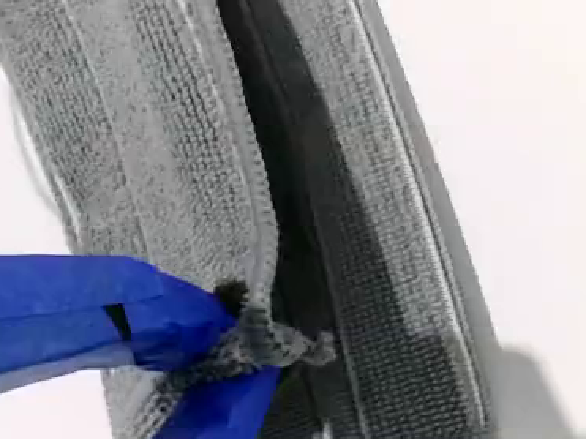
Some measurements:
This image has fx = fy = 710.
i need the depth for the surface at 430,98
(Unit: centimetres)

16.3 cm

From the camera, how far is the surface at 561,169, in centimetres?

14.6 cm

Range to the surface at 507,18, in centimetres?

15.2 cm

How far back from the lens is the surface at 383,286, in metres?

0.155 m

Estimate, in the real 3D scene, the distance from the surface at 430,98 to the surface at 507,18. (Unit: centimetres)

2.3 cm

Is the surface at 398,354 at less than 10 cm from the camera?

no

